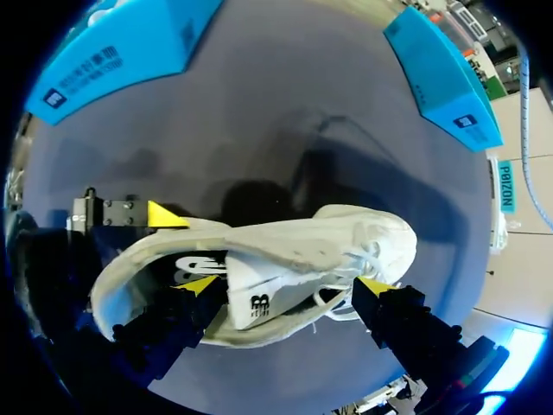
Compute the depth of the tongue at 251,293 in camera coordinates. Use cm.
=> 9.8 centimeters
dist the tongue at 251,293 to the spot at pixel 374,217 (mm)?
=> 123 millimeters
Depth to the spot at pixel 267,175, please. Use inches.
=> 7.2 inches
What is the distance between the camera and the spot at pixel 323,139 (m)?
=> 0.198 meters
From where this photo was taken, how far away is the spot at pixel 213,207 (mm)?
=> 170 millimeters
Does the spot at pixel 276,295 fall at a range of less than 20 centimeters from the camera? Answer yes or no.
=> yes
